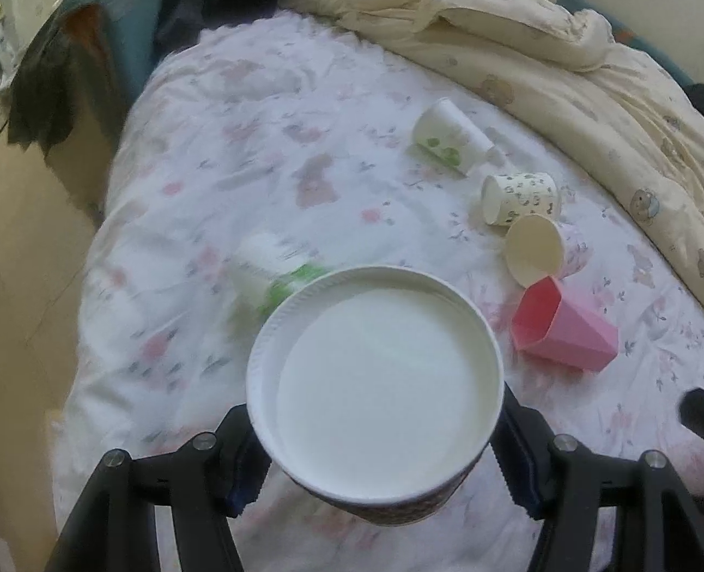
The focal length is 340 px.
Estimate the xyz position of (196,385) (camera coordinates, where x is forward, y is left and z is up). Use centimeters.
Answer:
(22.0, 11.5, -7.2)

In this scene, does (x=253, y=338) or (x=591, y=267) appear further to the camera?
(x=591, y=267)

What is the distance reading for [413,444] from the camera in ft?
0.23

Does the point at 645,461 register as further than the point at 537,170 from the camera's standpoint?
No

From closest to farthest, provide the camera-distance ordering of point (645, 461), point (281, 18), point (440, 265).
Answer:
point (645, 461) → point (440, 265) → point (281, 18)

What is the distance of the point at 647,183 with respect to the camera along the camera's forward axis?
326 mm

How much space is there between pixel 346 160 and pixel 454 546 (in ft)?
1.22

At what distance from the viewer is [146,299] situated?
224 mm

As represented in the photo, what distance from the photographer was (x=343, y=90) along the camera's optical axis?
1.360ft

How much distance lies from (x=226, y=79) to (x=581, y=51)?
0.62 meters

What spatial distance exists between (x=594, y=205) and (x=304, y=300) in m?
0.45

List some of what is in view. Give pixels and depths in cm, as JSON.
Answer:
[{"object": "bed", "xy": [295, 120], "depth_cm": 37.1}, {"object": "red cup", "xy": [572, 332], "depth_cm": 22.1}]

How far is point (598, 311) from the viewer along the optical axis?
288 millimetres

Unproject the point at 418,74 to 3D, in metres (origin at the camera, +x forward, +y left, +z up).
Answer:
(0.466, -0.101, 0.348)

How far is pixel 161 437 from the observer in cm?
19.5

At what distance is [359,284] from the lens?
96 mm

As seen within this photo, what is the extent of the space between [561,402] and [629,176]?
13.56 inches

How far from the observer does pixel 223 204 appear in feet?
0.95
